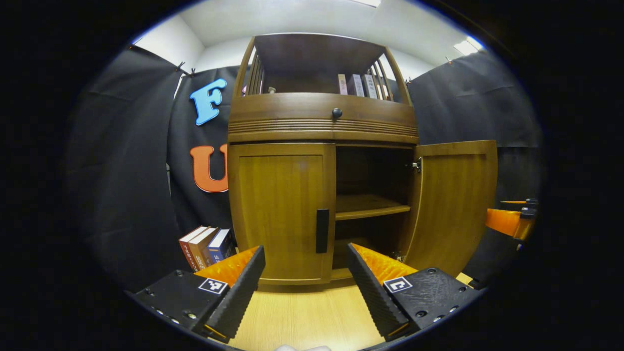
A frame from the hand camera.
Input: How far does the surface at [282, 192] lie from the point of view of this shot?
Output: 40.1cm
Input: Length of the straight line joining the surface at [356, 67] and the surface at [282, 192]?
Output: 81.6cm
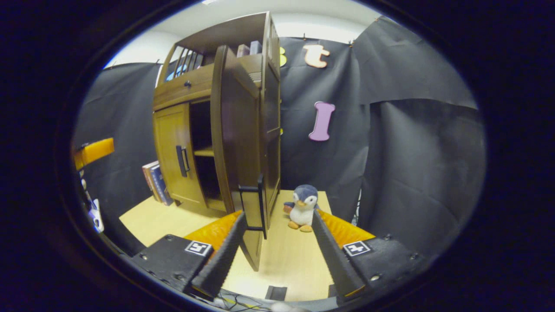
Input: How far does the surface at [301, 175] lie from the point of view of this shot?
Output: 102.4cm
Input: Length of the straight line joining the surface at [164, 160] and the surface at [193, 144]?
Output: 23.6cm
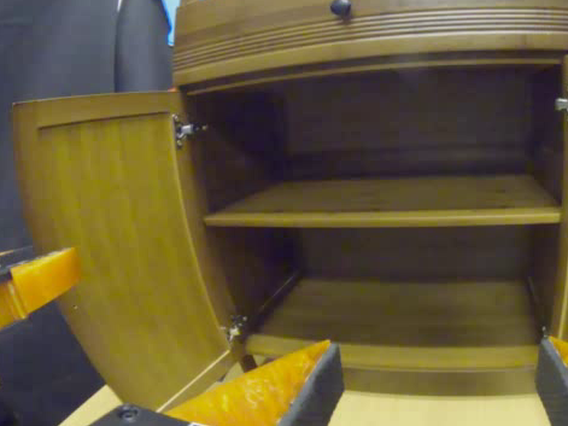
Input: How far does the surface at [495, 257] lie from the point of view of this shot?
Output: 74.9cm
Input: Length of the straight line joining the surface at [470, 50] and the surface at [288, 174]?
Output: 57.3cm
